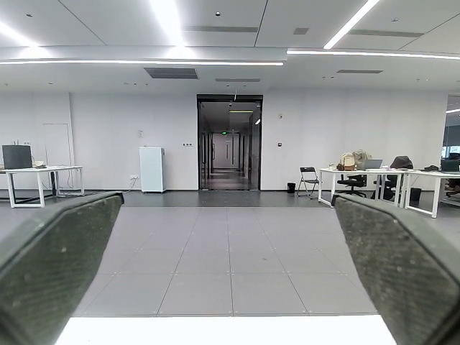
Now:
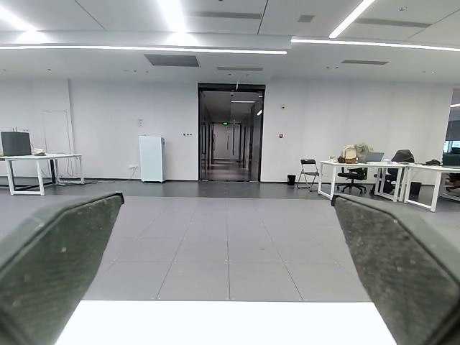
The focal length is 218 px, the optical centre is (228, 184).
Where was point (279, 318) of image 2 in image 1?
[286, 334]
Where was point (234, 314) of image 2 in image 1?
[241, 331]
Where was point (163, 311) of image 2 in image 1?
[169, 329]
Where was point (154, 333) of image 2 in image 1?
out of view
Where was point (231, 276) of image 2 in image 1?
[233, 287]
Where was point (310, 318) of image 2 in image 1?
[316, 333]
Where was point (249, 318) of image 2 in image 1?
[255, 335]
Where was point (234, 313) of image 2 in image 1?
[241, 330]
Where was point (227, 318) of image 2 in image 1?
[234, 335]
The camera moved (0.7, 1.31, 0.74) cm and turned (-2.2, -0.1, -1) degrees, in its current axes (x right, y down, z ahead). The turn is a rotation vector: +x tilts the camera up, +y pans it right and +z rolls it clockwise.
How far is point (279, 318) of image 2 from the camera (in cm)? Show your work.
Match in image 1: (286, 334)
Lens distortion: small
With the camera's turn undone = (286, 334) rotated by (2.2, 0.1, 1) degrees = (282, 323)
Disparity in y = 323 - 318 = 5 px, too small to triangulate
Depth ≈ 36.1 cm
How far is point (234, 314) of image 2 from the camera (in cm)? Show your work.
Match in image 1: (241, 331)
Lens distortion: small
With the camera's turn undone = (241, 331) rotated by (2.2, 0.1, 1) degrees = (239, 319)
Disparity in x = 239 - 234 = 5 px, too small to triangulate
Depth ≈ 36.6 cm
